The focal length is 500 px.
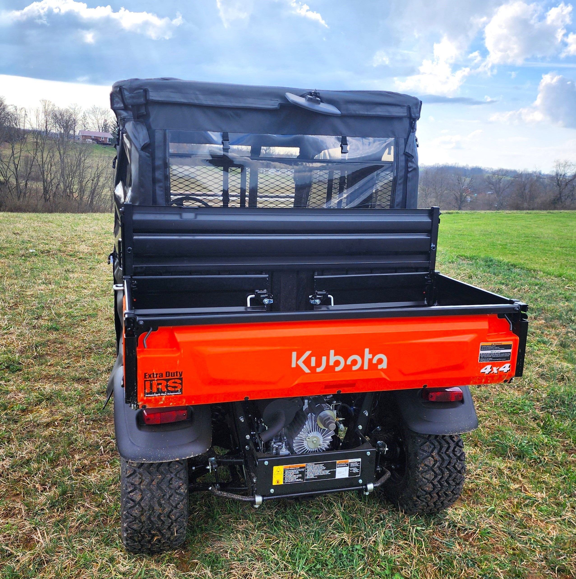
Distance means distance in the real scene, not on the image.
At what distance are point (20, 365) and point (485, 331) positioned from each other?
175 inches

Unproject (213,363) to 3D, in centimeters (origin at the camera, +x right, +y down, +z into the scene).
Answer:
(-32, 31, 214)

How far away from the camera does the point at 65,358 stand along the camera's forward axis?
523cm

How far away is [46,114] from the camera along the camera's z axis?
111 feet

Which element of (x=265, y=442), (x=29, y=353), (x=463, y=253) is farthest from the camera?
(x=463, y=253)

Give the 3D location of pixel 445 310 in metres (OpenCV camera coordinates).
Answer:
(0.74, 0.10, 2.36)

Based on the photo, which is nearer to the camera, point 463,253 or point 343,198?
point 343,198

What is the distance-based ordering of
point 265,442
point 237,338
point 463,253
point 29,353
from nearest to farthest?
point 237,338, point 265,442, point 29,353, point 463,253

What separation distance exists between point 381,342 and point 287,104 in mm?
1730

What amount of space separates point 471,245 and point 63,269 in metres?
12.8

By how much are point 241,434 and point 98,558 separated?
3.11ft

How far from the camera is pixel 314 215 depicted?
111 inches

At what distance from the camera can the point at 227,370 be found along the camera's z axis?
7.10ft

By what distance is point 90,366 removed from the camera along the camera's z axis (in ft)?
16.4

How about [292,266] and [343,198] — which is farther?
[343,198]

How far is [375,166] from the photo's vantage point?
3424mm

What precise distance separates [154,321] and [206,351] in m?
0.25

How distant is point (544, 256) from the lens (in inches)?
583

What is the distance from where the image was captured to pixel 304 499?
3.06 meters

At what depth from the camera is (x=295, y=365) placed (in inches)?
88.2

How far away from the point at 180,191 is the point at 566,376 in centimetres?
423

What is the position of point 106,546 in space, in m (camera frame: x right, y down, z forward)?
(-0.94, 1.33, 2.61)
